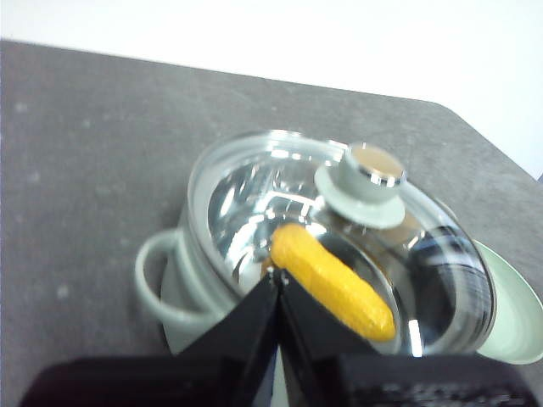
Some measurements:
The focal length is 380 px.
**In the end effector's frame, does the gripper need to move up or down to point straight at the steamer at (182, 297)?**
Shift down.

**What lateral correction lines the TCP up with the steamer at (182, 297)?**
My estimate is 63 millimetres to the left.

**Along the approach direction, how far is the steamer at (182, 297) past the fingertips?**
Still 104 millimetres.

